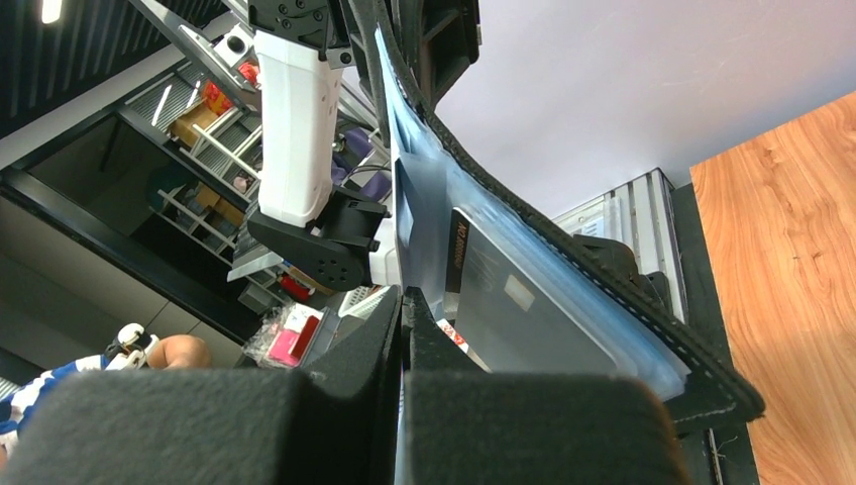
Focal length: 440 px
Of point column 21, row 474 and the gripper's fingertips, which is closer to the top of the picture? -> the gripper's fingertips
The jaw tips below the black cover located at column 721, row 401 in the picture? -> no
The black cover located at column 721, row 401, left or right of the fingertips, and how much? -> 6.3 cm right
